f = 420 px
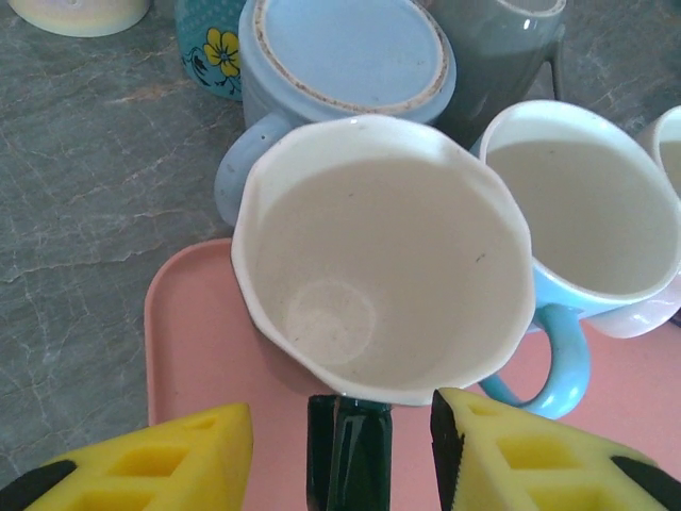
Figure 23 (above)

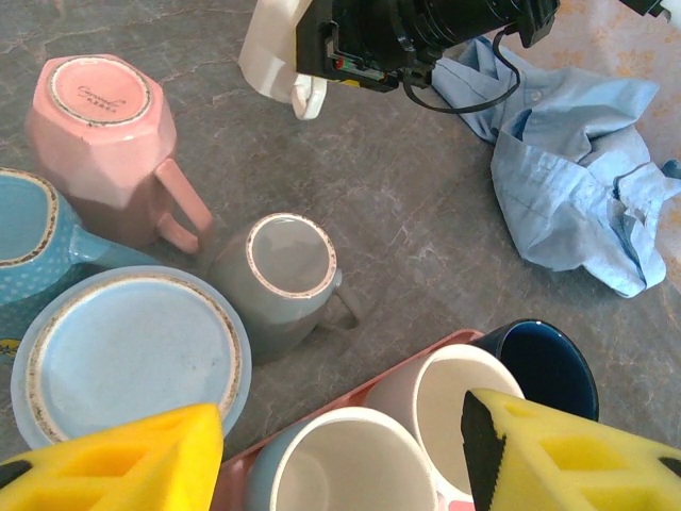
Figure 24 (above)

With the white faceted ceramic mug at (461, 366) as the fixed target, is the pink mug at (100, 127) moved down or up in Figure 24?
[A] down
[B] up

A

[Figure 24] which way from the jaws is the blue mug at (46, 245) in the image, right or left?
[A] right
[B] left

B

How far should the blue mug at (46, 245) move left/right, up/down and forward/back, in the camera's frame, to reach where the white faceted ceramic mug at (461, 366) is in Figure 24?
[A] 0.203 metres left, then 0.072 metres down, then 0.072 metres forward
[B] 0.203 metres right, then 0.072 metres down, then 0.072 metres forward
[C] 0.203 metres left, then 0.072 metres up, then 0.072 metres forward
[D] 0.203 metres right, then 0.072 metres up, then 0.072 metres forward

B

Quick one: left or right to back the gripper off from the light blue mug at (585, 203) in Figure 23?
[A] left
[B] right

A

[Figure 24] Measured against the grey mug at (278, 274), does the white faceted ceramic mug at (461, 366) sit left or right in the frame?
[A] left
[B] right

B

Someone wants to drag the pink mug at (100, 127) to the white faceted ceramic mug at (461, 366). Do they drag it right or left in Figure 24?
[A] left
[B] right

B

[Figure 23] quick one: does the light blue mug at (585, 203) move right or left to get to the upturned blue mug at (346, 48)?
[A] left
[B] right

A

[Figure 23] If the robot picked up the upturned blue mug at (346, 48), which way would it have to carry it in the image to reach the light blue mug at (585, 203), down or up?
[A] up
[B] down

B

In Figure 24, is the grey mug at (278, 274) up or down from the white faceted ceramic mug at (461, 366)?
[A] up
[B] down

A

